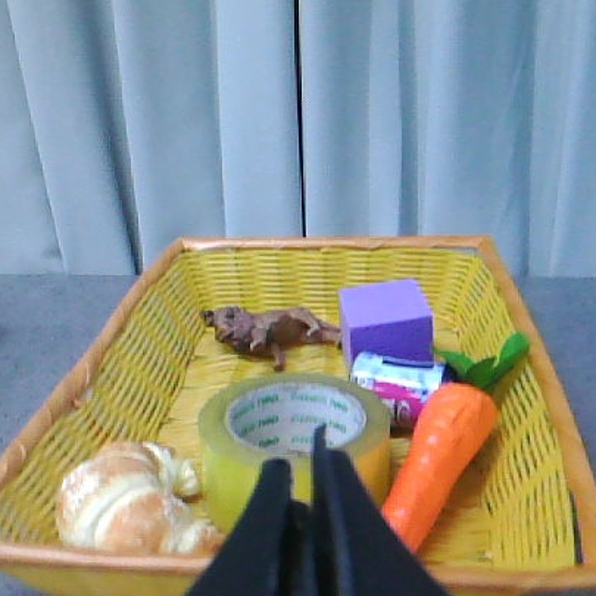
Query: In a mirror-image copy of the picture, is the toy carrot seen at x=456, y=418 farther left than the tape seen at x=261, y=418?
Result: yes
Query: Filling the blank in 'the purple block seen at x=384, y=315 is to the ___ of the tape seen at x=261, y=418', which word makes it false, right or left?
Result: left
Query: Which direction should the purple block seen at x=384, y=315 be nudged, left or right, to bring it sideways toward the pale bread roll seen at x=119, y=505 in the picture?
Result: left
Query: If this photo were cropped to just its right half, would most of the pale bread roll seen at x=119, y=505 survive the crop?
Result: no
